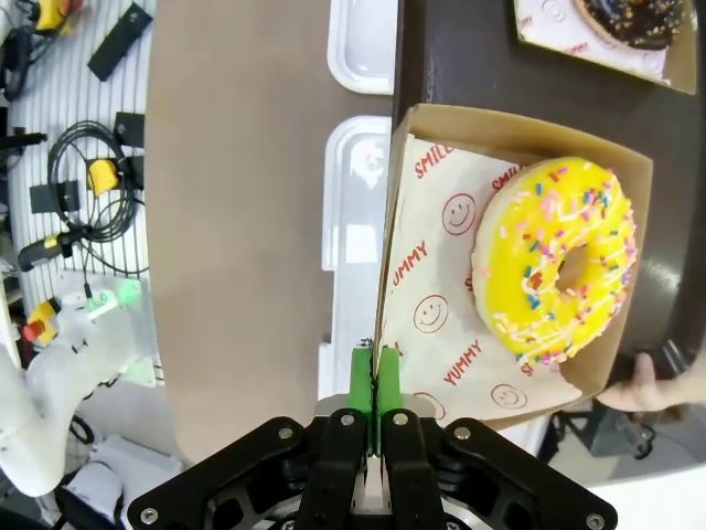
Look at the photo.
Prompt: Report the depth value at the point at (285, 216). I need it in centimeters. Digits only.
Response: 48.2

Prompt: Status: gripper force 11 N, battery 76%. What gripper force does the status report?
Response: 11 N

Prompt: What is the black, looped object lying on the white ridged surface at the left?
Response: A coiled cable

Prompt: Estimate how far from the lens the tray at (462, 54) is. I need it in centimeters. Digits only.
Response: 22.3

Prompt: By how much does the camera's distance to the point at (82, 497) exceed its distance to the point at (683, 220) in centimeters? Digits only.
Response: 111.6

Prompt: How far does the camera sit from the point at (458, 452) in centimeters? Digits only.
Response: 9.2

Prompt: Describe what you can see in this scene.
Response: A black gripper with green fingertips reaches toward an open cardboard box holding a donut with yellow icing and colorful sprinkles on printed paper. Another box with a dark-topped donut is partly visible in the top corner, and clear plastic containers sit beside a tan surface. Black cables and white robotic equipment are on the left, and a person's hand is at the right edge.

